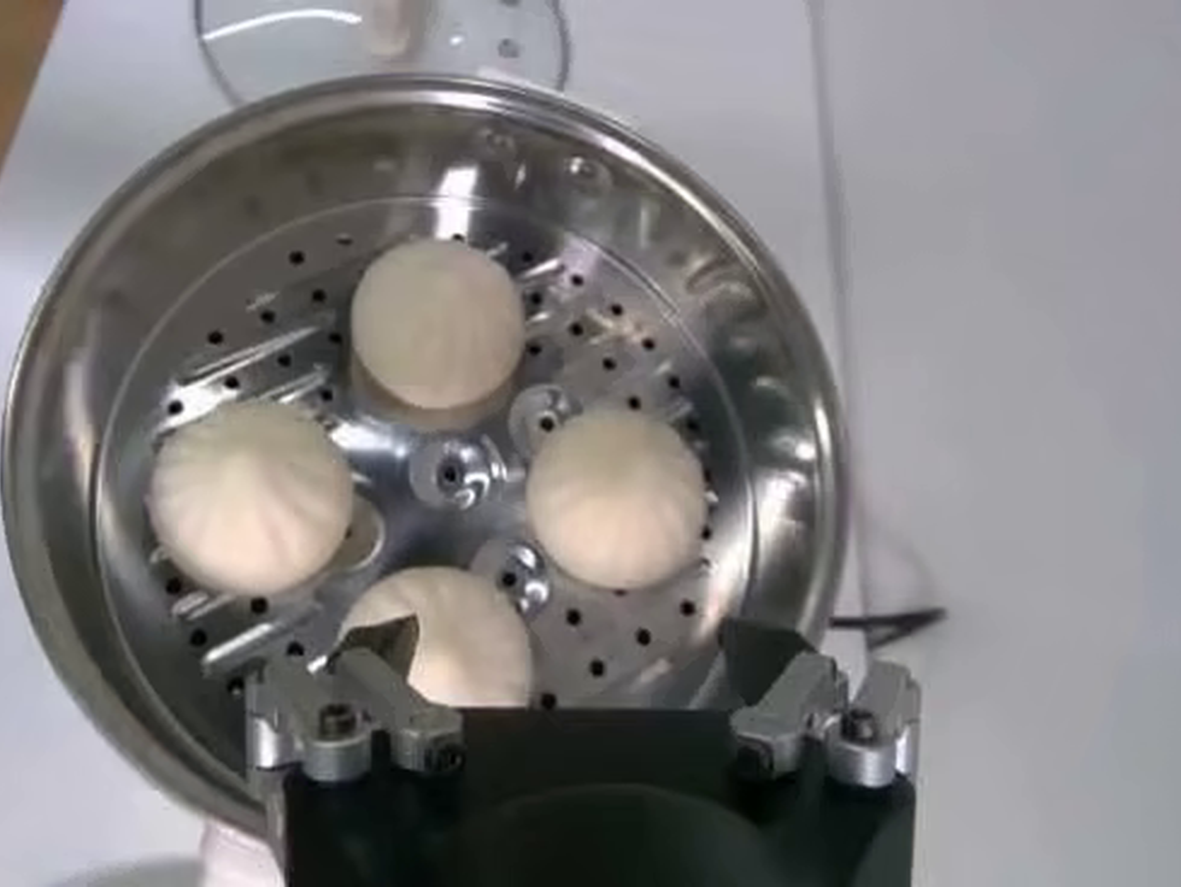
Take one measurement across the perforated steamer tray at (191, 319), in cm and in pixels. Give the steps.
True size ≈ 29.7 cm
Edge pixels: (8, 534), (804, 312)
Apparent size = √((804 - 8)² + (534 - 312)²) = 826 px
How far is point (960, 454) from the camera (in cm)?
56.7
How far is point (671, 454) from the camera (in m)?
0.322
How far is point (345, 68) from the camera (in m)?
0.591
